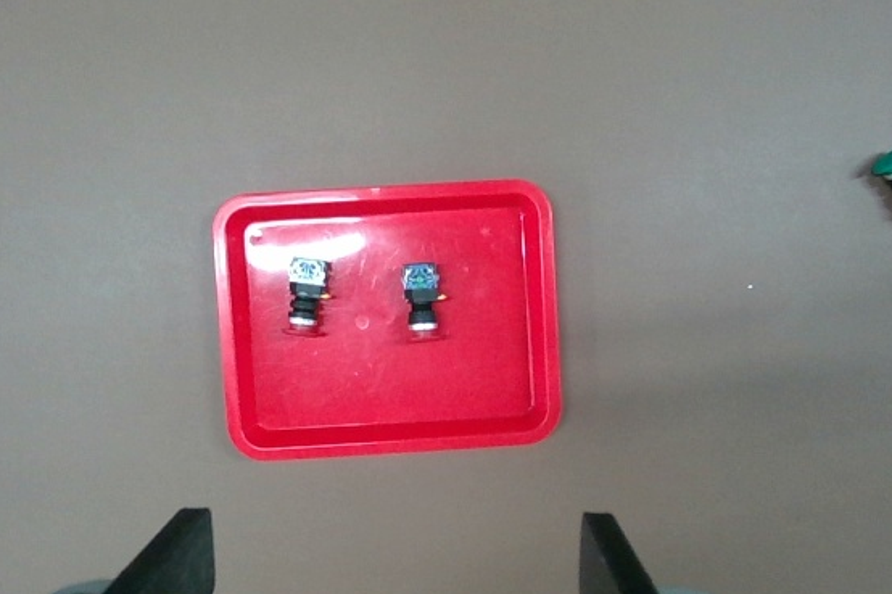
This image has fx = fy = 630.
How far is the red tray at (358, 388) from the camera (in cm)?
62.3
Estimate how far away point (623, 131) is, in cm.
64.4
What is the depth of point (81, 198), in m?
0.628
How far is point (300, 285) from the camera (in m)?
0.609
